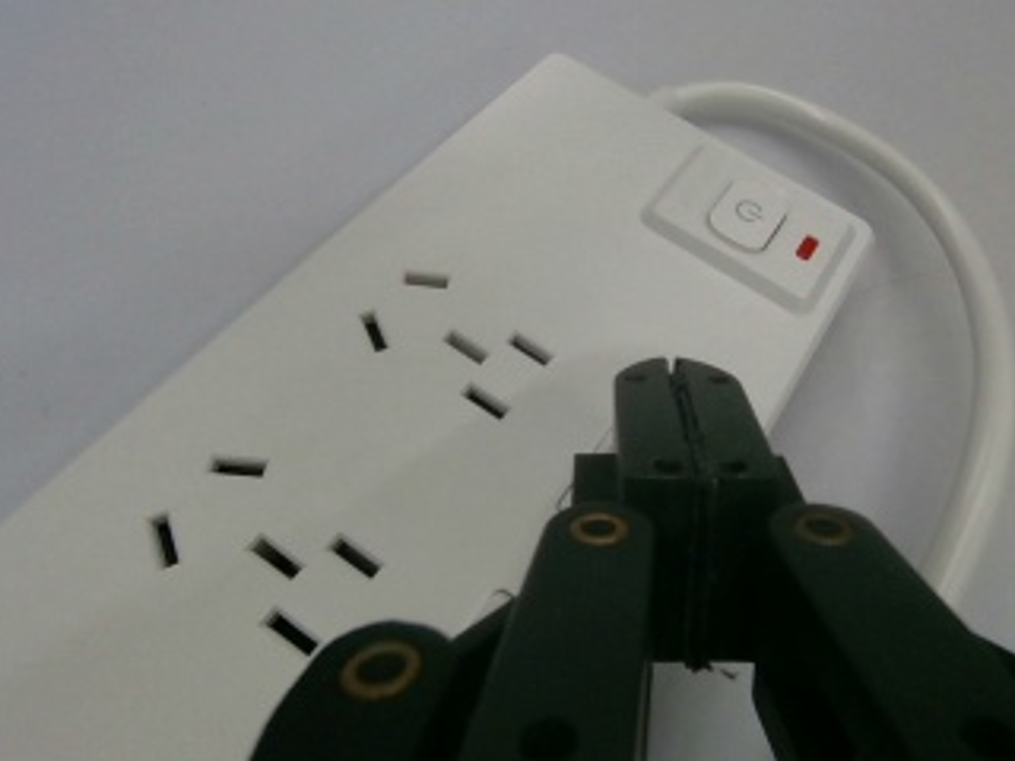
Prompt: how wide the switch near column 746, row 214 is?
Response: 1.2 cm

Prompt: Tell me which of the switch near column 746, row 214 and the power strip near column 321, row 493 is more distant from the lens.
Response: The switch

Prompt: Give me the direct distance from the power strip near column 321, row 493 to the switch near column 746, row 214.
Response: 9.5 cm

